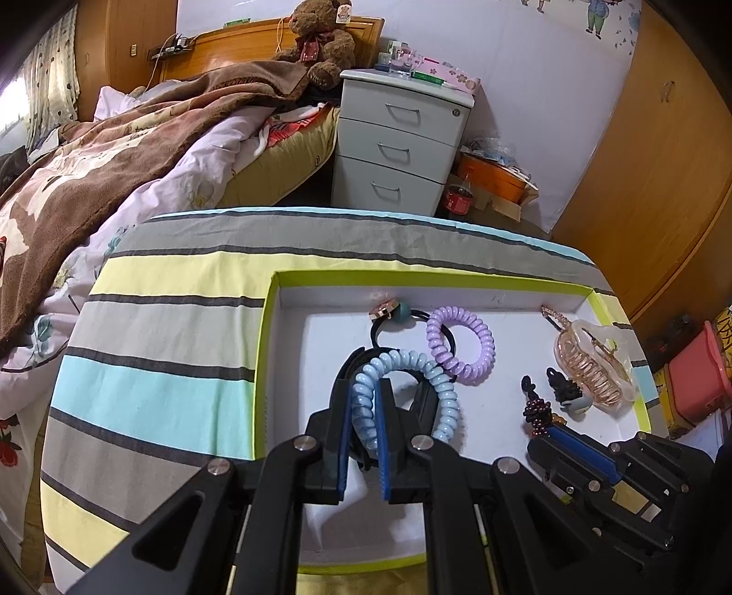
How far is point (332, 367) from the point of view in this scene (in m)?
0.157

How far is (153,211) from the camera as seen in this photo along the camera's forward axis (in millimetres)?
315

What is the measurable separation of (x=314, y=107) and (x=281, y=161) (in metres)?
0.302

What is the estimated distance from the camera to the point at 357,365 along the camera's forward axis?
140 millimetres

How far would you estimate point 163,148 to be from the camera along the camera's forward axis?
43.9 cm

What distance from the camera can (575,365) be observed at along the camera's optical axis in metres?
0.166

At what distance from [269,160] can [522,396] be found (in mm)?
710

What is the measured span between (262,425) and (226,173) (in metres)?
0.524

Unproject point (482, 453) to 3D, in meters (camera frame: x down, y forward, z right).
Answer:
(0.079, 0.137, 0.069)

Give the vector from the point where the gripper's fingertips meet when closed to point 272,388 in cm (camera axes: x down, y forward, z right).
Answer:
(0.3, 0.5, -4.6)

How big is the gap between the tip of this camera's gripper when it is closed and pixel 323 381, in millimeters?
30

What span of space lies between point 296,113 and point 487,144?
782 millimetres

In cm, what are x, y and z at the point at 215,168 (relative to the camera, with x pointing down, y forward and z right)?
(-27.1, 41.7, -27.1)

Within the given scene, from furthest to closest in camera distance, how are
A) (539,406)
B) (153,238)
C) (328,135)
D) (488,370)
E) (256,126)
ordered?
(328,135) > (256,126) > (153,238) > (488,370) > (539,406)

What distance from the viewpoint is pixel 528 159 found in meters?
0.967

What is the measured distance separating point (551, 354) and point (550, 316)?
0.042 metres

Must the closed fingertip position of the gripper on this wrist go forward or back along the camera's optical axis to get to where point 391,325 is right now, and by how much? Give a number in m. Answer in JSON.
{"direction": "forward", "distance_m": 0.048}

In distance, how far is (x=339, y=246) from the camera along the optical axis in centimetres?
22.0

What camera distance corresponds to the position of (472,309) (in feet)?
0.648

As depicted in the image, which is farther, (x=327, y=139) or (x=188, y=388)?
(x=327, y=139)

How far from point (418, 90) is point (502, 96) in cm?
55.2

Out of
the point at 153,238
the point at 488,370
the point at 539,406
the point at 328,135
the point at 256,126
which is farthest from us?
the point at 328,135

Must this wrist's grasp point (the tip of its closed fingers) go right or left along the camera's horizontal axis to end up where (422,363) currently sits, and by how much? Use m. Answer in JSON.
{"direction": "right", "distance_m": 0.031}

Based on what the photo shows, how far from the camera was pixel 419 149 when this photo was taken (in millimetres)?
749

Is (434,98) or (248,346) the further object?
(434,98)

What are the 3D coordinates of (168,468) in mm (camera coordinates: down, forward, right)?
(82, 107, -103)

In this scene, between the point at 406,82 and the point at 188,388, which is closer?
the point at 188,388
